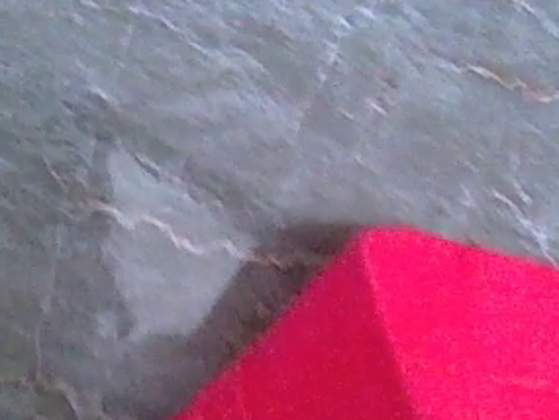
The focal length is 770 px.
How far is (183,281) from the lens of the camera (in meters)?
0.09

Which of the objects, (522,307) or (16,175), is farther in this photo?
(522,307)

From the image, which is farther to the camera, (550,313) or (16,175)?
(550,313)

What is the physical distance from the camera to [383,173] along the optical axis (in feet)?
0.34

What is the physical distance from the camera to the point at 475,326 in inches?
4.03

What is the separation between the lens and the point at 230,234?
9.5 cm

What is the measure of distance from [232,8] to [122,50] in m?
0.01

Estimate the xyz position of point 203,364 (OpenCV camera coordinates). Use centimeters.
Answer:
(-1.0, 1.9, 9.4)

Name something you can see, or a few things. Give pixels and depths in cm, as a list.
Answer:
- t-shirt (550, 401): 10.7 cm

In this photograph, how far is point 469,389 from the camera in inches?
4.00

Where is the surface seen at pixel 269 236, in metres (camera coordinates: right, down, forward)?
(-0.001, 0.003, 0.097)

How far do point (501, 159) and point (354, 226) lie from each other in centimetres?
2.4

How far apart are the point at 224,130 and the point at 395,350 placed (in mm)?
34

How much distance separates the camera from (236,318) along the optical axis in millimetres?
96

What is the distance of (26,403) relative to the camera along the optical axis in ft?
0.28

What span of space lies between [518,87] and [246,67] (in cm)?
3.9

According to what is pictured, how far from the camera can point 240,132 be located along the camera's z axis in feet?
0.31
